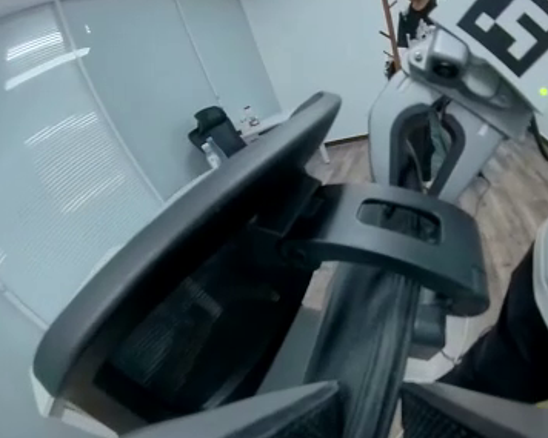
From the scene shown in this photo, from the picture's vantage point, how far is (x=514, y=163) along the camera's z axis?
1.727m

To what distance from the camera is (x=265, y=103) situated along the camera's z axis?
340.3cm

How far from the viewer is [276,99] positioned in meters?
3.653

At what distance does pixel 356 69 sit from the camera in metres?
3.034

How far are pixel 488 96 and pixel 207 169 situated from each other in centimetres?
257.0

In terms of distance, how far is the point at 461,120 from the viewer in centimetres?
13.9

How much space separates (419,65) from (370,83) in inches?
145.92

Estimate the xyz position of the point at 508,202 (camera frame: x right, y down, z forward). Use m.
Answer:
(1.932, -0.276, 1.350)

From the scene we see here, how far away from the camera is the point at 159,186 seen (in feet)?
6.769

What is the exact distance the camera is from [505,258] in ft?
3.251

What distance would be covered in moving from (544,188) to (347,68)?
9.597 feet

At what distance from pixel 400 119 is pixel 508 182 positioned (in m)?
2.543

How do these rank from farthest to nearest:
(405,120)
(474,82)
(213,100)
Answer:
(213,100) > (405,120) > (474,82)

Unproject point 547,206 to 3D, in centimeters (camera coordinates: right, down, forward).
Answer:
(218.6, -27.5, 109.7)

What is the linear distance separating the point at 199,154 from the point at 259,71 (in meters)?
1.729

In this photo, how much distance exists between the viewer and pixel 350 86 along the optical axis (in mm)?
3215

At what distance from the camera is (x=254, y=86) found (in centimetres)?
320.7

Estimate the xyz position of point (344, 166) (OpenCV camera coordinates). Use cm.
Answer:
(93.6, -76.1, 320.3)

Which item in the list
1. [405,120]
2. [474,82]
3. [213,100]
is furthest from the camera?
[213,100]

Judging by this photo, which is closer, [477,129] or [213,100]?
[477,129]

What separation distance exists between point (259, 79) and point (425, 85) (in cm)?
367.1

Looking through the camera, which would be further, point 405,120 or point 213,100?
point 213,100
